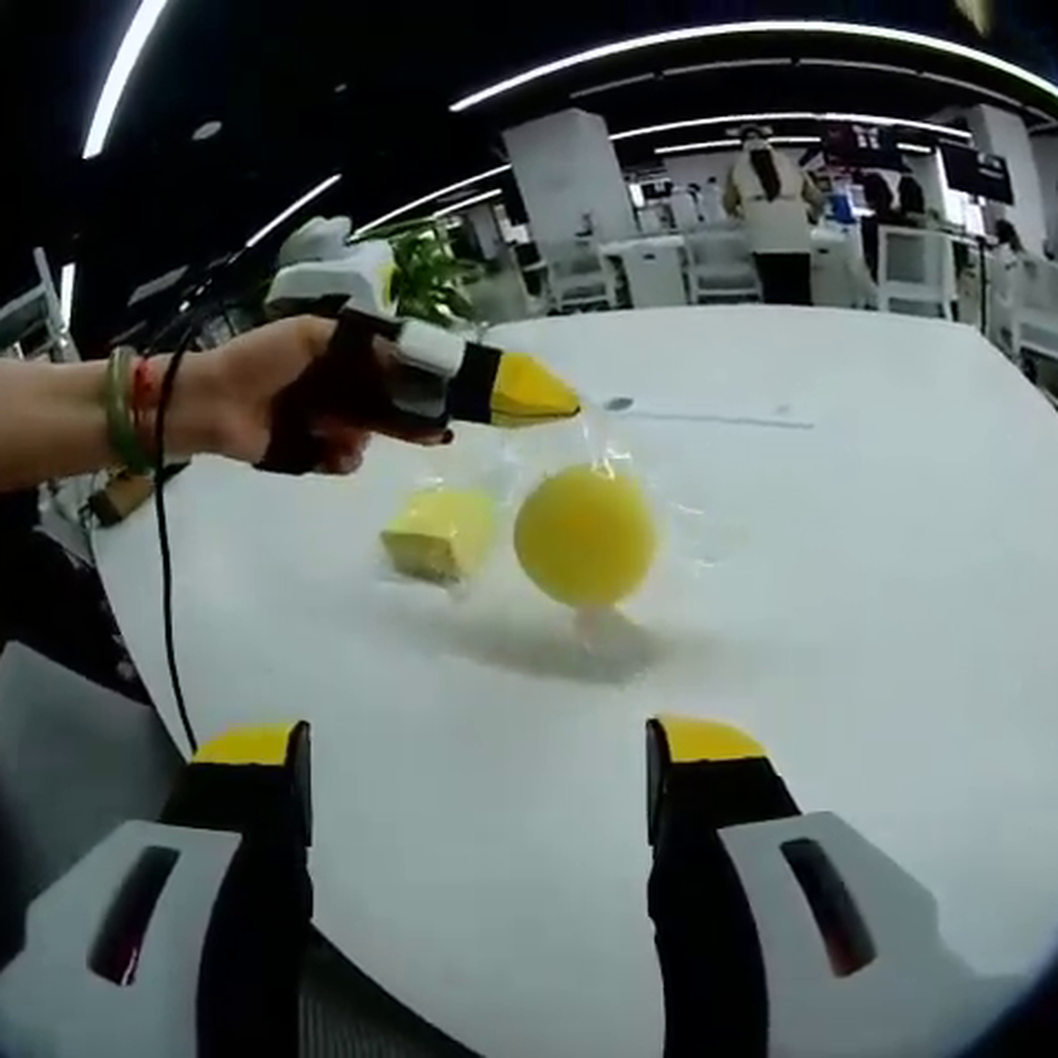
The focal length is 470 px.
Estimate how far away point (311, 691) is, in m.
0.325
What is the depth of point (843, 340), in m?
0.562
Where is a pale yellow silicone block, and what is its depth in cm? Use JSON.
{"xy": [437, 541], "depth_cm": 37.4}
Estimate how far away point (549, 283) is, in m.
3.231
